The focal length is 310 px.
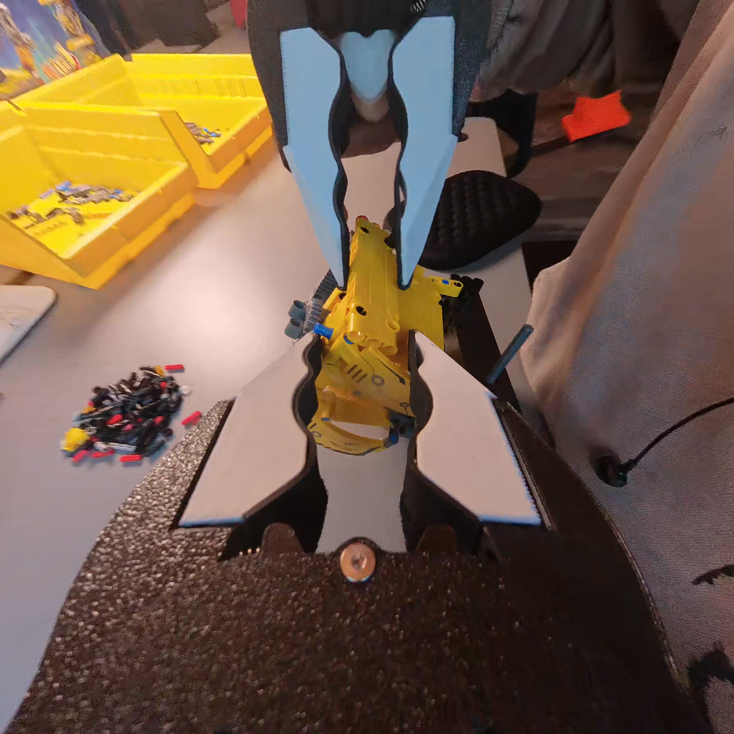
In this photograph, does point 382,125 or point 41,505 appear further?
point 41,505

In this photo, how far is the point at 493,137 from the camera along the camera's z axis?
48.9cm

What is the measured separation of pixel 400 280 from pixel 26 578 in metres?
0.30

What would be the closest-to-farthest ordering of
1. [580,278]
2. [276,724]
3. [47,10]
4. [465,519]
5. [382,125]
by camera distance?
[276,724], [465,519], [382,125], [580,278], [47,10]

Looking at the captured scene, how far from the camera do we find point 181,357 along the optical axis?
0.29 m

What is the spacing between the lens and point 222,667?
0.04 m

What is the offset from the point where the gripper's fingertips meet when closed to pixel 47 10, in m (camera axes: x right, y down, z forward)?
(-0.462, -0.502, 0.293)

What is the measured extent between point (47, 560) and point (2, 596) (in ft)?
0.09

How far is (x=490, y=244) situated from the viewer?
332 millimetres

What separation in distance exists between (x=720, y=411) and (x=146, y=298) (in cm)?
45.5

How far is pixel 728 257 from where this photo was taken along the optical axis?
127 millimetres

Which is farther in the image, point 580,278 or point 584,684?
point 580,278

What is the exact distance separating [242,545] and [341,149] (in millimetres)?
176

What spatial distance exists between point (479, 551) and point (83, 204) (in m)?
0.65

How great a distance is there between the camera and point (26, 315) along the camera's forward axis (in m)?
0.33

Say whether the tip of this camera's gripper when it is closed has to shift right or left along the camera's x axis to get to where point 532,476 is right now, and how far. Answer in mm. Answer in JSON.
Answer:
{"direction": "right", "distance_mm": 38}

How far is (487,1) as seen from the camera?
0.385 feet

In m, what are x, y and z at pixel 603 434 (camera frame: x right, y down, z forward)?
(0.132, 0.038, 0.172)

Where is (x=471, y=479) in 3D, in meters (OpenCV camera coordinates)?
(0.024, 0.026, 0.070)

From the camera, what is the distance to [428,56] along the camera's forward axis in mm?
122

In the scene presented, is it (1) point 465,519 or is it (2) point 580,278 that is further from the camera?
(2) point 580,278

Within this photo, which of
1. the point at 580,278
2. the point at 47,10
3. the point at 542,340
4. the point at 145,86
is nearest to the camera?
the point at 580,278

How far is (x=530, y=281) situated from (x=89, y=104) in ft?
2.42

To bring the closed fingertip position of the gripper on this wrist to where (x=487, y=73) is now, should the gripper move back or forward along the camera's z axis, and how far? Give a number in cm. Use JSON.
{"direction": "forward", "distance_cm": 6.9}

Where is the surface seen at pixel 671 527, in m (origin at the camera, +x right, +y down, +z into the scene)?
(0.134, 0.071, 0.135)

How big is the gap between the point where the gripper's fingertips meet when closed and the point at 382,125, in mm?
120

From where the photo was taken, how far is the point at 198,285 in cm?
34.9
